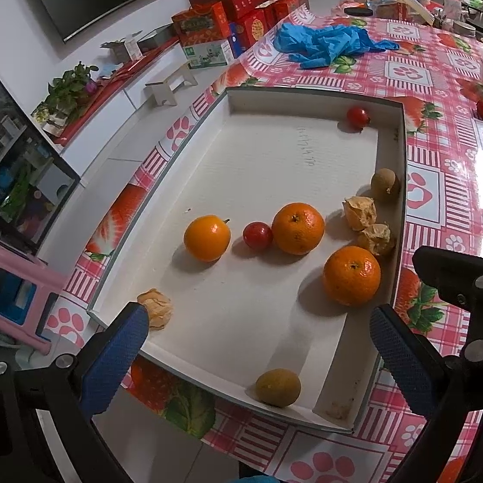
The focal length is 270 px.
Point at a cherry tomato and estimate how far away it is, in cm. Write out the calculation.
Pixel: (256, 233)
Edge pixels: (245, 226), (270, 244)
Size in pixels = √((270 - 245)² + (244 - 226)²) = 31 px
Actual size ≈ 2.3 cm
Distance from the camera = focal length × actual size / size in pixels = 270 × 2.3 / 31 = 20.0 cm
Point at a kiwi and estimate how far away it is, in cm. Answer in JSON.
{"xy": [278, 388], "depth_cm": 13.7}
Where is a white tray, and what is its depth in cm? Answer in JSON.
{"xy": [249, 313], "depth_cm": 18.7}
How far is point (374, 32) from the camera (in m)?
0.418
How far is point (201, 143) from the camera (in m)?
0.280
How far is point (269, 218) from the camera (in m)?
0.224
